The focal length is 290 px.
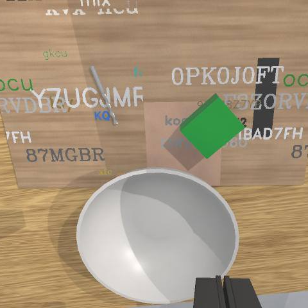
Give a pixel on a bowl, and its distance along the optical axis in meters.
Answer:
(156, 235), 0.292 meters

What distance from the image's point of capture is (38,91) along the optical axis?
25.3 cm

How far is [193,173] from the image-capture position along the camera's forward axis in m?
0.27

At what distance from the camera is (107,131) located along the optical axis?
261mm

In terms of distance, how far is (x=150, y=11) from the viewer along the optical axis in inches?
8.81

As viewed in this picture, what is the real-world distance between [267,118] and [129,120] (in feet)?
0.39

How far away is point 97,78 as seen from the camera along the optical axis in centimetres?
24.2

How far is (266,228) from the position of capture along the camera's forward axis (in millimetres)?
287

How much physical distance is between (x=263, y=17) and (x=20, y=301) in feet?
1.25

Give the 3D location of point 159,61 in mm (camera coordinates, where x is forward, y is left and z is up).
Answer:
(236, -5, 75)

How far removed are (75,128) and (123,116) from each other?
1.74 inches

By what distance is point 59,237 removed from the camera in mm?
309

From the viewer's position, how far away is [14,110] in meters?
0.26

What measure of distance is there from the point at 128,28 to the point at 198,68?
6.3 cm

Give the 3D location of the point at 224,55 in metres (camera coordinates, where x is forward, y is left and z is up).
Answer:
(0.230, -0.057, 0.079)

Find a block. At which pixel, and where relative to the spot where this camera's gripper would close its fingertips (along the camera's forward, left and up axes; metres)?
(211, 126), offset (0.129, -0.023, 0.072)
